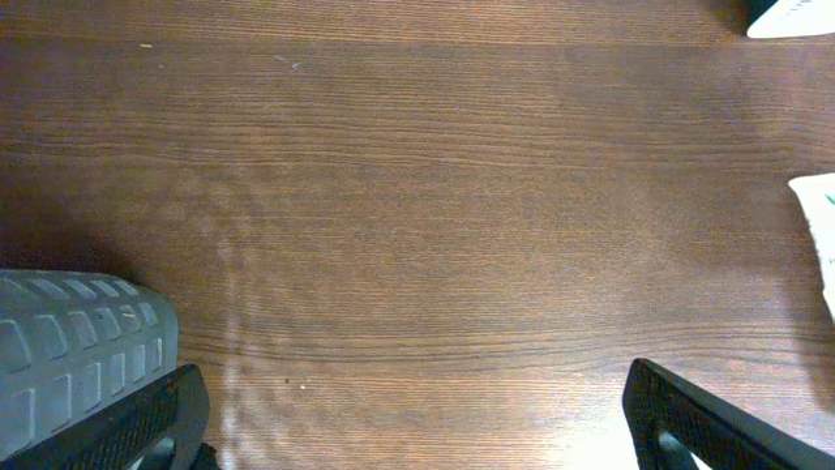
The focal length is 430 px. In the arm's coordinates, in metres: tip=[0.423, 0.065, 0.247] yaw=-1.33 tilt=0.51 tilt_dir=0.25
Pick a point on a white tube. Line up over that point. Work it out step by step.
White tube: pixel (813, 188)
Spot straight below the gripper: (419, 292)
Gap right in the image ≈ 0.335 m
Gap up in the image ≈ 0.090 m
Image right, in the arm's axes = (cos(yaw), sin(yaw)) = (cos(-1.33), sin(-1.33)) = (0.238, -0.971)
Image up, in the arm's axes = (-sin(yaw), cos(yaw)) = (0.971, 0.238)
Move = gap right × image right + gap up × image up = 0.335 × (0.238, -0.971) + 0.090 × (0.971, 0.238) = (0.167, -0.304) m
New position = tip + move = (0.423, 0.065) + (0.167, -0.304) = (0.590, -0.239) m
Length of the move = √(0.167² + (-0.304)²) = 0.347 m
Lined up before moving (within 0.02 m)? 0.347 ≥ 0.02, so no
